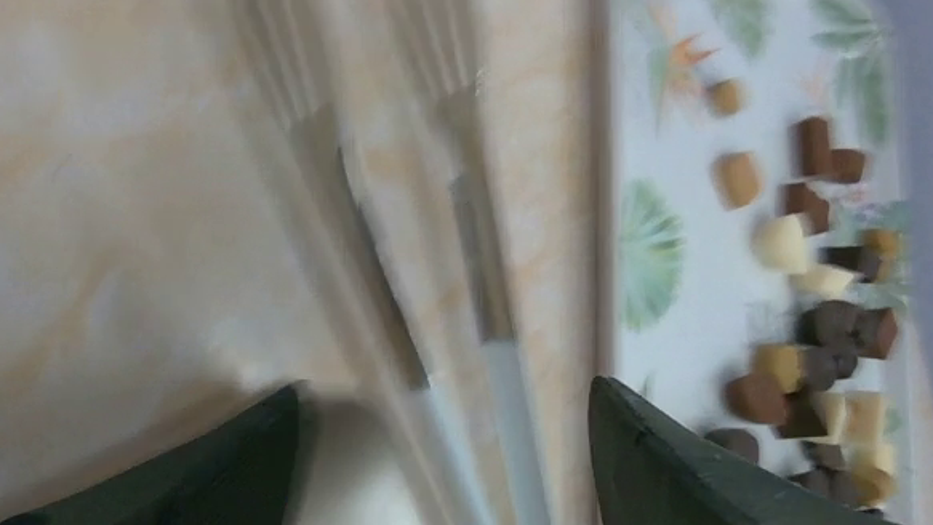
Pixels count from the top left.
Is the chocolate at pixel column 756, row 402 inside 0.2 meters of the manipulator's finger tips? (Y/N)
N
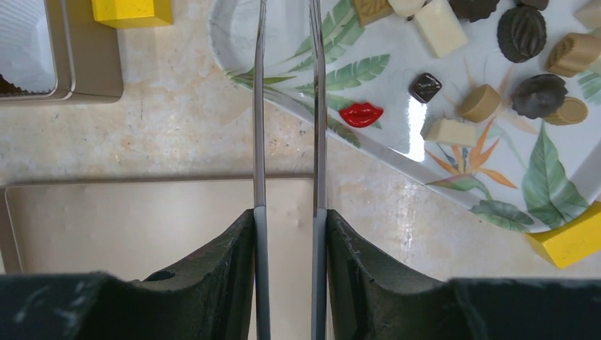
Is the chocolate at pixel column 522, row 26 inside 0.32 meters of the manipulator's finger tips? (Y/N)
Y
